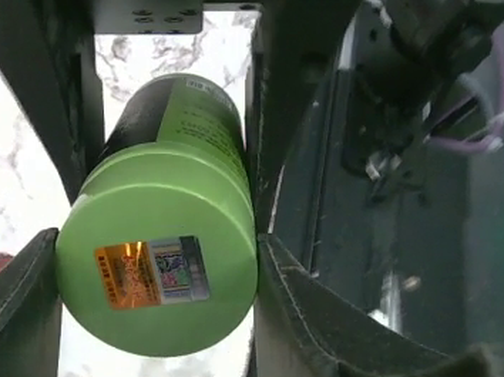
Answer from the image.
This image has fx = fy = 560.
whats the distance to the bottle at pixel (157, 241) from the gripper fingers
Use inches. Answer: 0.8
